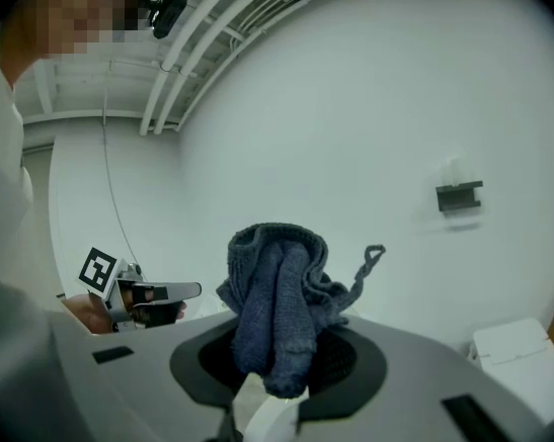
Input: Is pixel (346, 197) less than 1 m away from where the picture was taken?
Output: yes
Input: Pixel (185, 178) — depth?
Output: 1.675 m
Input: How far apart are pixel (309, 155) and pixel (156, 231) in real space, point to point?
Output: 1.714 m
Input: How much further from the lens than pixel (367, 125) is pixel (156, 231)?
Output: 0.871 m
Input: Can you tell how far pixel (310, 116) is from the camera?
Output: 0.726 m
